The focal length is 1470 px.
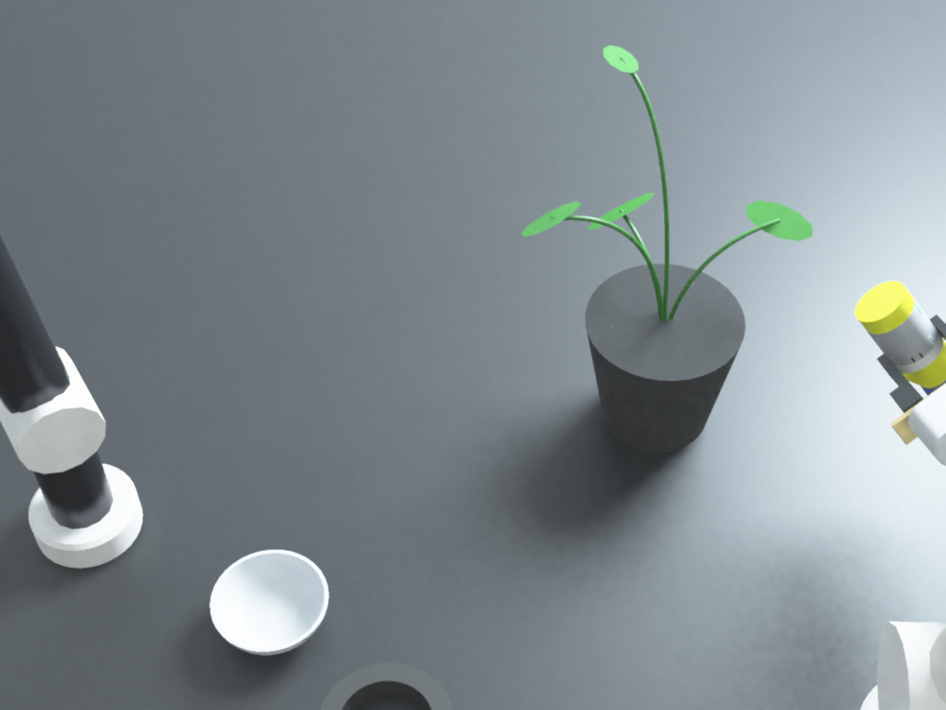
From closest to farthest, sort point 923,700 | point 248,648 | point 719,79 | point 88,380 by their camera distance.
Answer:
point 923,700
point 248,648
point 88,380
point 719,79

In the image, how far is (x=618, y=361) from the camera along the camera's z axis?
4.169 feet

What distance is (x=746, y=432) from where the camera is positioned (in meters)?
1.379

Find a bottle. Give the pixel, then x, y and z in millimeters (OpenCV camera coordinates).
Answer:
(904, 334), at (353, -17, 1199)

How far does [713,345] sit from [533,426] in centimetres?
20.2

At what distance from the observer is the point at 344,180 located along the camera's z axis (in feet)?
5.331

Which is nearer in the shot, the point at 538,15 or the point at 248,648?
the point at 248,648

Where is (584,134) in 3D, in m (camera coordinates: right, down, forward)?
(0.127, -0.251, 1.668)

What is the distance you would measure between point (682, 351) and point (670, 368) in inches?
0.89

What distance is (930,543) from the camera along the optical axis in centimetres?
129.2

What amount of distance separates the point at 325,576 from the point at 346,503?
0.079 metres

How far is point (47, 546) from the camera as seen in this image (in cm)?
127.6

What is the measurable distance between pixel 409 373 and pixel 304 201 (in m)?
0.279

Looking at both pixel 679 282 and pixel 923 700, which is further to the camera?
pixel 679 282

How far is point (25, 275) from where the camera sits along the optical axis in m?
1.537

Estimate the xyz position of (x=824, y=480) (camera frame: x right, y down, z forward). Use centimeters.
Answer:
(32.1, 11.4, 134.0)

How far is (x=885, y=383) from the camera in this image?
141.5 centimetres

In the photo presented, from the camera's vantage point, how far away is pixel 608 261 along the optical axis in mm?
1533
